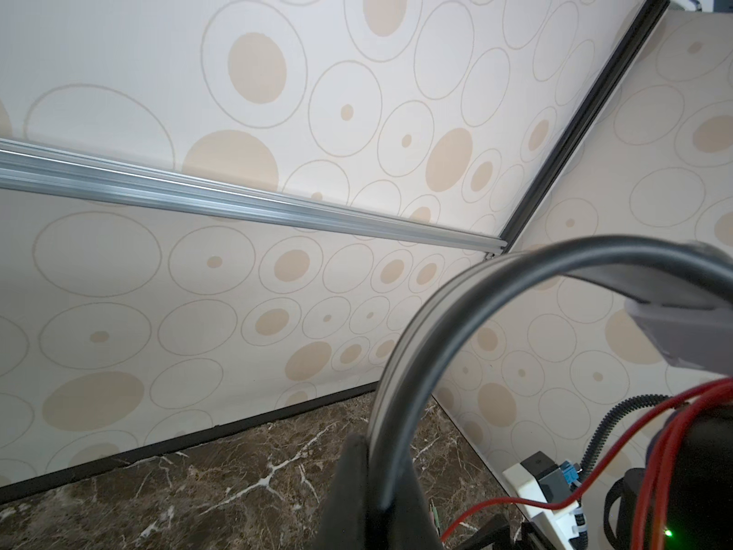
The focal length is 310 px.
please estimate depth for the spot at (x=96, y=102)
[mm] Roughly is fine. I'd estimate 270 mm.
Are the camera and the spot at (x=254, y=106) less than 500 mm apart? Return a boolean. True
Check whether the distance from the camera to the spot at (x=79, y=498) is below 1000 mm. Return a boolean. True
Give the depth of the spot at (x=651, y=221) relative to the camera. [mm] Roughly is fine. The spot at (x=651, y=221) sits about 580 mm away.
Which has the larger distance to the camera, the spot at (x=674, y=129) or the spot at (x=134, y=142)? the spot at (x=674, y=129)
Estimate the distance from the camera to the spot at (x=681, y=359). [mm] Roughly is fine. The camera is 105 mm from the spot at (x=681, y=359).
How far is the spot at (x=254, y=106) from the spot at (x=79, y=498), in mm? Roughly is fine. Roughly 530 mm.
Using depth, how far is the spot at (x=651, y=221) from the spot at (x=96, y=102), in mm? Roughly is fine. The distance is about 843 mm.
